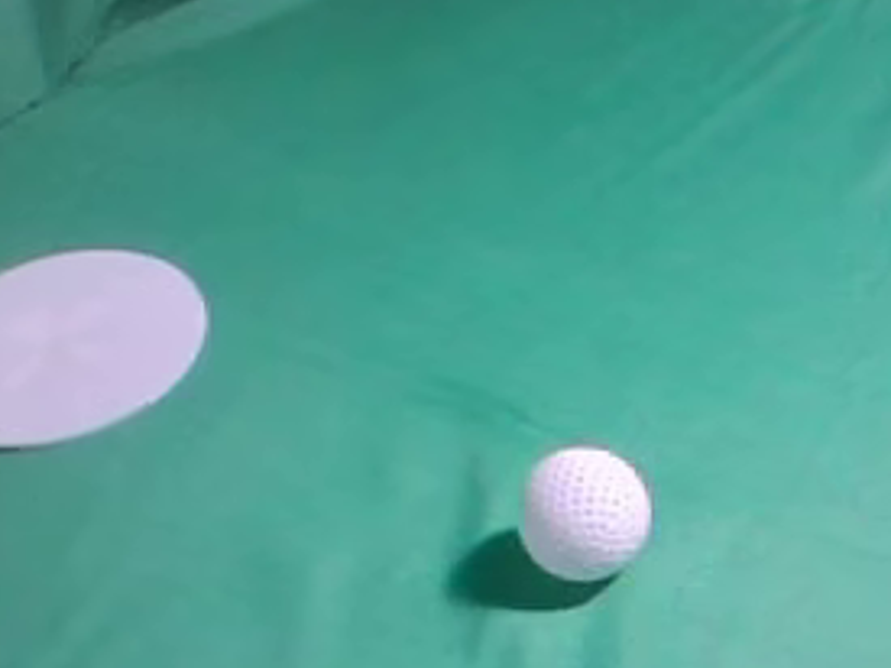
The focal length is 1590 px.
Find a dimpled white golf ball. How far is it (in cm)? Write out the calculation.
Position in the image: (588, 504)
Edge pixels: (586, 449), (586, 582)
Size in the image = 582 − 449 = 133 px
Real size ≈ 3.9 cm
Distance from the camera = focal length × real size / size in the image = 1590 × 3.9 / 133 = 46.6 cm
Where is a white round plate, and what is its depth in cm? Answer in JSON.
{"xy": [69, 342], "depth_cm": 65.1}
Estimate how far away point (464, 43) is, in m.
0.81
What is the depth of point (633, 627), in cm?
46.6
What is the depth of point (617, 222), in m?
0.65
